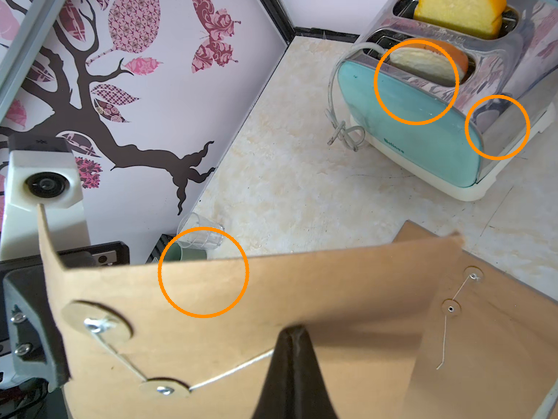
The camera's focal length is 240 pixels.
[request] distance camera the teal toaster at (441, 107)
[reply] ~10.6 inches
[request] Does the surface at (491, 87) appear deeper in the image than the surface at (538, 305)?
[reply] No
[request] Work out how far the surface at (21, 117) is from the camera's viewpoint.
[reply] ~20.0 inches
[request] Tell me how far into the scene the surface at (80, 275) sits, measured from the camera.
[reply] ~3.4 inches
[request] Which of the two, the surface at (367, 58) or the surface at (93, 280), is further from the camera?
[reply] The surface at (367, 58)
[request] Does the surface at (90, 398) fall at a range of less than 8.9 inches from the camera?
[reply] Yes
